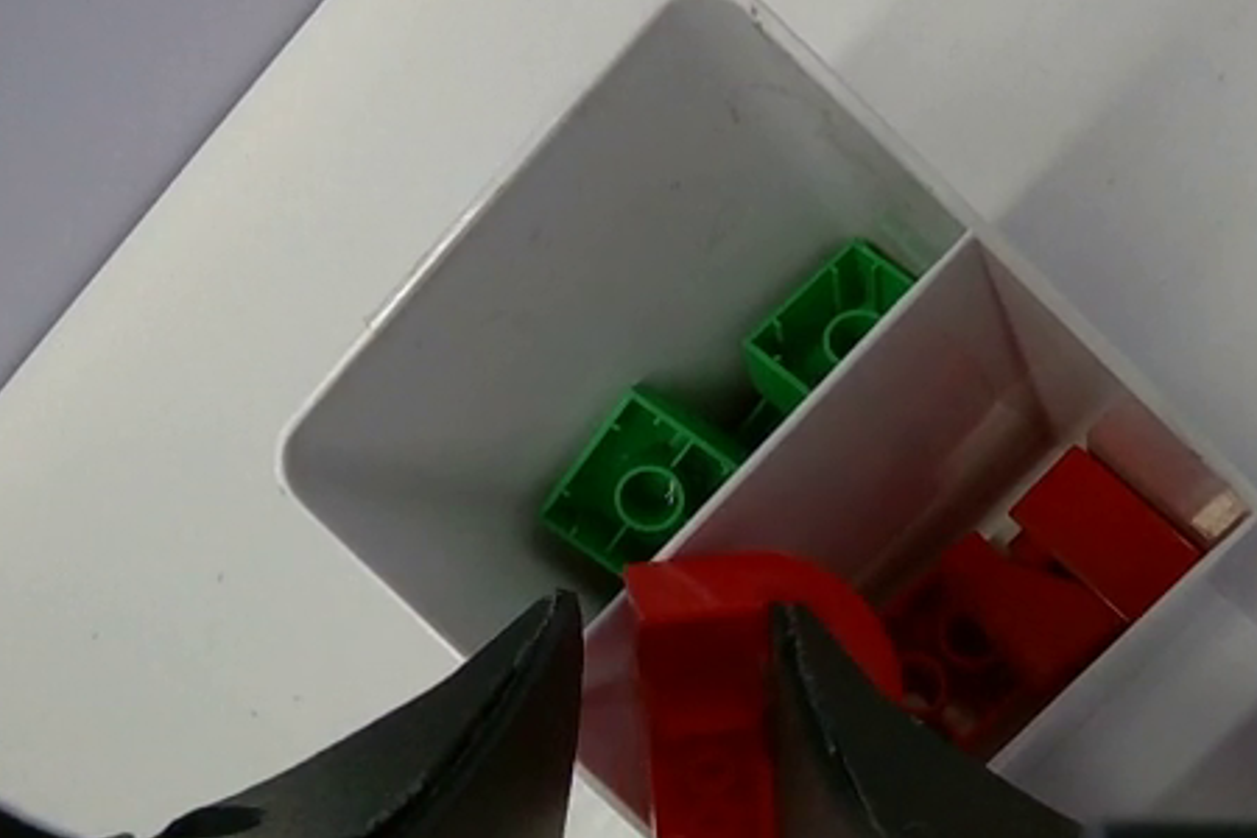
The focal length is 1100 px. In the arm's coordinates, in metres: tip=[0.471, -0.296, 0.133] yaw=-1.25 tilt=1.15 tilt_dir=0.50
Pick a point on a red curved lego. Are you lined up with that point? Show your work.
Red curved lego: at (719, 736)
Spot straight below the gripper: (670, 620)
Error right in the picture ≈ 0.009 m
Error up in the picture ≈ -0.015 m
Picture right, in the arm's axes = (cos(yaw), sin(yaw)) = (cos(-1.25), sin(-1.25)) = (0.315, -0.949)
Picture up, in the arm's axes = (-sin(yaw), cos(yaw)) = (0.949, 0.315)
Move = error right × picture right + error up × picture up = 0.009 × (0.315, -0.949) + (-0.015) × (0.949, 0.315) = (-0.011, -0.013) m
Goal = tip + move = (0.471, -0.296) + (-0.011, -0.013) = (0.460, -0.309) m
Length of the move = √((-0.011)² + (-0.013)²) = 0.017 m
Lined up (within 0.02 m)? 0.017 < 0.02, so yes
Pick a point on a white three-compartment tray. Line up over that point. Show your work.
White three-compartment tray: at (467, 344)
Spot straight below the gripper: (670, 620)
Error right in the picture ≈ -0.034 m
Error up in the picture ≈ 0.043 m
Picture right, in the arm's axes = (cos(yaw), sin(yaw)) = (cos(-1.25), sin(-1.25)) = (0.315, -0.949)
Picture up, in the arm's axes = (-sin(yaw), cos(yaw)) = (0.949, 0.315)
Move = error right × picture right + error up × picture up = -0.034 × (0.315, -0.949) + 0.043 × (0.949, 0.315) = (0.030, 0.046) m
Goal = tip + move = (0.471, -0.296) + (0.030, 0.046) = (0.501, -0.250) m
Length of the move = √(0.030² + 0.046²) = 0.055 m
Lined up to begin with (within 0.02 m)? 0.055 ≥ 0.02, so no
